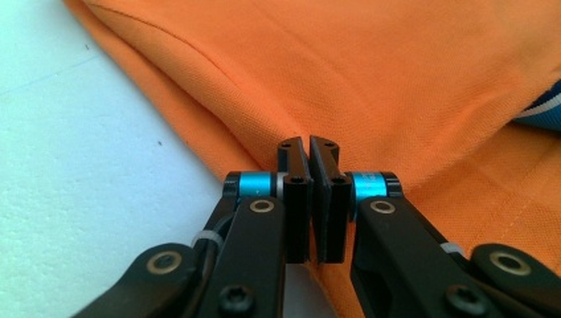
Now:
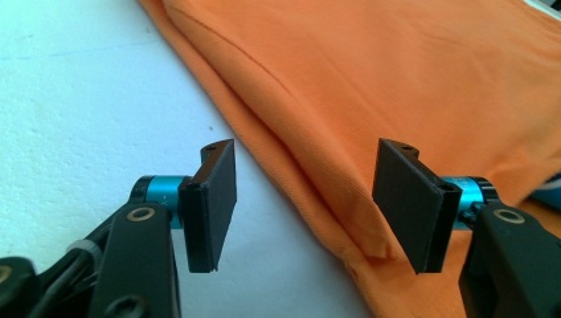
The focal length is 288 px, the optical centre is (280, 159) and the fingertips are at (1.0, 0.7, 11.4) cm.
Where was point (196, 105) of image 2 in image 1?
[143, 120]
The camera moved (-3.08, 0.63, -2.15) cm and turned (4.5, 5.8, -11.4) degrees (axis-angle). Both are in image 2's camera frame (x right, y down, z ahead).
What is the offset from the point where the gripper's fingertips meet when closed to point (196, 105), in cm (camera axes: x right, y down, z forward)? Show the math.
In image 1: (143, 120)
Lens distortion: small
Without the rotation = (143, 120) rotated by (-4.5, -5.8, 11.4) degrees = (116, 111)
Parallax in x = 116 - 196 = -80 px
Pixels from centre = 116 - 280 = -164 px
Depth = (focal length * move right - pixels from centre * move ahead) / parallax = (288 * (-3.08) - (-164) * (-2.15)) / (-80) = (-887.04 - 352.6) / (-80) = -1239.64 / (-80) = 15.5 cm
Right of the camera = (x - centre x) * depth / focal length = (196 - 280) * 15.5 / 288 = -4.5 cm
Down from the camera = (y - centre y) * depth / focal length = (105 - 159) * 15.5 / 288 = -2.9 cm
From the fingertips = (right, down, depth) - fingertips = (-4.5, -2.9, 15.5) - (1.0, 0.7, 11.4) = (-5.5, -3.6, 4.1) cm
Between the fingers? no
